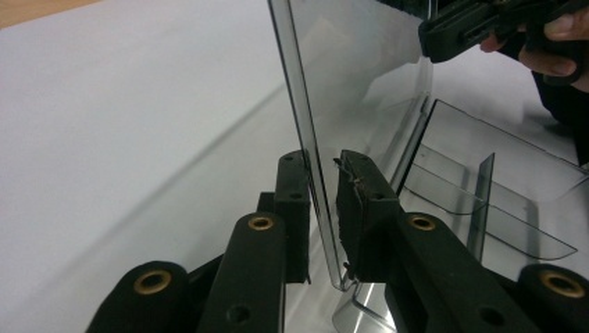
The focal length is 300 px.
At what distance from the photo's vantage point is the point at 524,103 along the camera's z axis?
352 mm

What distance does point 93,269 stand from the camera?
15.3cm

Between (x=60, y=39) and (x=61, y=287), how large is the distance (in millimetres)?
227

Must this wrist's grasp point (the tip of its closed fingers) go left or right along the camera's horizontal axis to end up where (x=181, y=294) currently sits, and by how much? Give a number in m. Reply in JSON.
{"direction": "left", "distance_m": 0.031}

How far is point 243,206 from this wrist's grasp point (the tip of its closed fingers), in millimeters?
92

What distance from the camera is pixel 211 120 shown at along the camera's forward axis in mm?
236

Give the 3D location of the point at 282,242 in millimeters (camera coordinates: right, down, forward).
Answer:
(-3, 17, 66)

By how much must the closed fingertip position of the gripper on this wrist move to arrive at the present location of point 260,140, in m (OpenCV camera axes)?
(-0.036, -0.028, 0.118)

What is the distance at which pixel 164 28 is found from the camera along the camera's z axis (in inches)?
12.05

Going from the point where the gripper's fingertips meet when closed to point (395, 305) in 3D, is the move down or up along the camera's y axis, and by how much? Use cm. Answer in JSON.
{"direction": "down", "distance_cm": 2.7}

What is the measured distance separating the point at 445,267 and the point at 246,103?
22.2 centimetres

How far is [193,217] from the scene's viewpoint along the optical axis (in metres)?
0.18

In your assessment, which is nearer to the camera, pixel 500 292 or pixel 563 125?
pixel 500 292

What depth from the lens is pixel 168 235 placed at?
0.17m

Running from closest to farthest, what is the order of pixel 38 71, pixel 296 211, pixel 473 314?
1. pixel 473 314
2. pixel 296 211
3. pixel 38 71

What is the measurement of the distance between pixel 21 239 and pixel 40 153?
6.0 centimetres

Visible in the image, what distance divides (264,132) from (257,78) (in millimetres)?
72

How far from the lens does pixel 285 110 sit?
0.26m

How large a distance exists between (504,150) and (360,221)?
215 millimetres

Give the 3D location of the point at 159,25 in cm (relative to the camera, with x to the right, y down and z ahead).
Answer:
(-13.9, -14.5, 30.6)

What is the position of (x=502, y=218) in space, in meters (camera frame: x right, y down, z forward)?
(0.141, 0.035, 0.203)

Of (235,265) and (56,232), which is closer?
(235,265)

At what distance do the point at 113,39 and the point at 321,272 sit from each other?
0.28m

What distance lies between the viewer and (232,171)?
0.684 feet

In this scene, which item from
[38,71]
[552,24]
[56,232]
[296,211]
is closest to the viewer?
[296,211]

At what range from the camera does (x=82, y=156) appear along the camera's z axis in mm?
193
